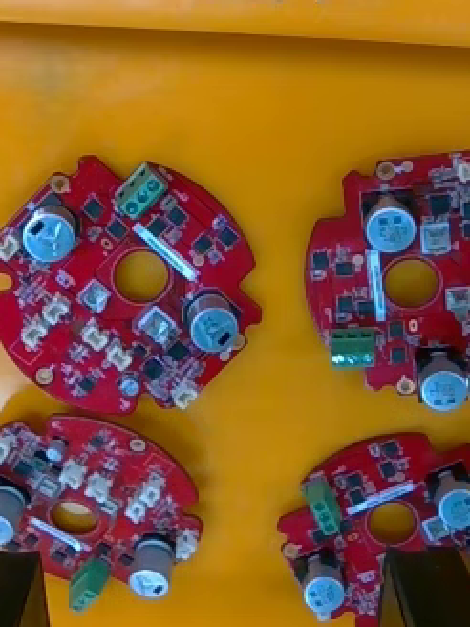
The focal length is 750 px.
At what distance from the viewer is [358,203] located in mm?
254

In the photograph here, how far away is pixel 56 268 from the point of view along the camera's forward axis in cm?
25.6

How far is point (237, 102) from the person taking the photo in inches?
9.55

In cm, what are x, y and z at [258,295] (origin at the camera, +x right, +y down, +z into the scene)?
(0.9, -0.7, 27.4)

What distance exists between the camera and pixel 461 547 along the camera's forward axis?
0.316 meters

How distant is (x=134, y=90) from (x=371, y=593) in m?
0.223

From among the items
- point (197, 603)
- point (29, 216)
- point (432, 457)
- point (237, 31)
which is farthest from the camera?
point (197, 603)

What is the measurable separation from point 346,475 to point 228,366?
2.65 inches

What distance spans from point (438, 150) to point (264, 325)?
0.289 feet

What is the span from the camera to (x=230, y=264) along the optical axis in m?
0.265

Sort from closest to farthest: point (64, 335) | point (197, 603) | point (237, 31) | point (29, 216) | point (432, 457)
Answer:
point (237, 31) < point (29, 216) < point (64, 335) < point (432, 457) < point (197, 603)

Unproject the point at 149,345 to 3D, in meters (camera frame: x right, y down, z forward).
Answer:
(-0.030, 0.011, 0.271)

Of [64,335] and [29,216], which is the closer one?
[29,216]

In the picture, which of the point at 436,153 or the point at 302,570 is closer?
the point at 436,153

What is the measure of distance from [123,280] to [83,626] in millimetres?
170

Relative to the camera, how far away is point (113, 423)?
280mm

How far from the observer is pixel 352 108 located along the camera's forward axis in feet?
0.802

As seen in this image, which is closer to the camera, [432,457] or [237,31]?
[237,31]

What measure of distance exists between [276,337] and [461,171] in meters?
0.090

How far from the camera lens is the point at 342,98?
9.57 inches

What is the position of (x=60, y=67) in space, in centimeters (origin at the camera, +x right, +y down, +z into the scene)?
(-5.7, -8.0, 23.5)

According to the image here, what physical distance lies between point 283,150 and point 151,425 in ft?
0.390

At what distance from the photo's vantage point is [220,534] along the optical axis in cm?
32.4
